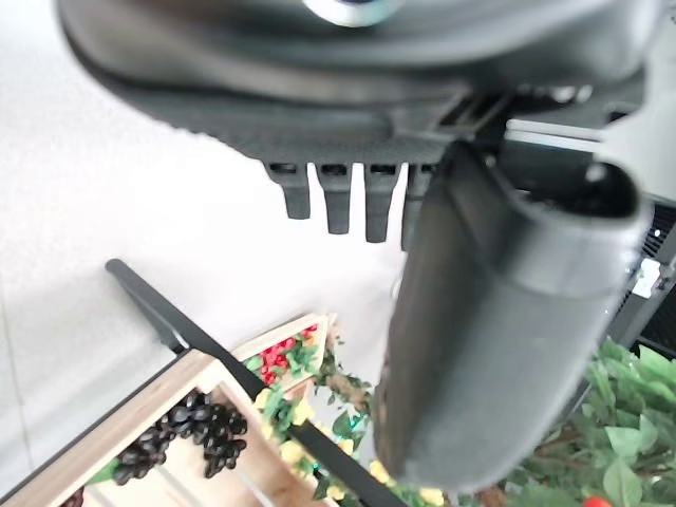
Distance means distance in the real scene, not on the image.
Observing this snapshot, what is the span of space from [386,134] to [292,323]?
1.25 m

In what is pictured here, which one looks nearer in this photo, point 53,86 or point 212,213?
point 53,86

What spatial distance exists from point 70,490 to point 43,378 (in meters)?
0.43

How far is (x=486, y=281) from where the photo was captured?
5.1 centimetres

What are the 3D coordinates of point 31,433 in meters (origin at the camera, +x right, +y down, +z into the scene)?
(-0.671, 0.356, 0.650)

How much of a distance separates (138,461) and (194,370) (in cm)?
14.1

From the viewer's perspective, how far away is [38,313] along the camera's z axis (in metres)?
0.58

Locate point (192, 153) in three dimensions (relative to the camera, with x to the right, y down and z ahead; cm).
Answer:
(-35.3, -24.2, 70.6)

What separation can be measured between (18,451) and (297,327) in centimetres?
79.0

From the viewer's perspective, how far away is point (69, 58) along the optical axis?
1.589 feet

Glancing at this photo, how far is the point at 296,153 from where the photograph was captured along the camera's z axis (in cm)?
8.5

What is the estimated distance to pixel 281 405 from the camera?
463 millimetres

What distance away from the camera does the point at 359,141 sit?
0.231ft

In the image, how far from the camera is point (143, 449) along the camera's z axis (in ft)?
1.42

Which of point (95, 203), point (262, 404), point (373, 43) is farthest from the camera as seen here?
point (95, 203)

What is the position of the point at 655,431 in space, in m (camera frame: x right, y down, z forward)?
(0.822, 0.458, 0.852)

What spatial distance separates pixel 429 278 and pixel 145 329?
90.3 cm

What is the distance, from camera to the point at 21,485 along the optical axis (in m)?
0.38

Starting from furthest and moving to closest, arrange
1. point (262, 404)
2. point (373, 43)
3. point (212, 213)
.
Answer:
point (212, 213)
point (262, 404)
point (373, 43)

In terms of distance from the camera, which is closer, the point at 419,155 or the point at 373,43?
the point at 373,43

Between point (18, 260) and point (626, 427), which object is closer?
point (18, 260)

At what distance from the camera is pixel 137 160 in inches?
24.52

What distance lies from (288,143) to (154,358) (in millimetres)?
952
